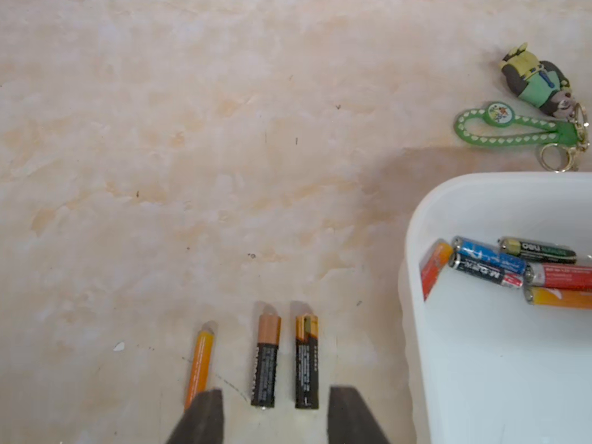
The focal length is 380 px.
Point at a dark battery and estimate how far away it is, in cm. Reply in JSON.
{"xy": [306, 370], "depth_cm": 22.3}
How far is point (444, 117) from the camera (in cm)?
31.7
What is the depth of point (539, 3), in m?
0.374
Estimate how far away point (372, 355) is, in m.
0.238
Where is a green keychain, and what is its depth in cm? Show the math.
Pixel: (563, 136)
Edges: (458, 136), (587, 137)
Size in the image = √((587 - 458)² + (137 - 136)²) = 129 px
Real size ≈ 9.6 cm
Depth = focal length × real size / size in the image = 380 × 9.6 / 129 = 28.3 cm
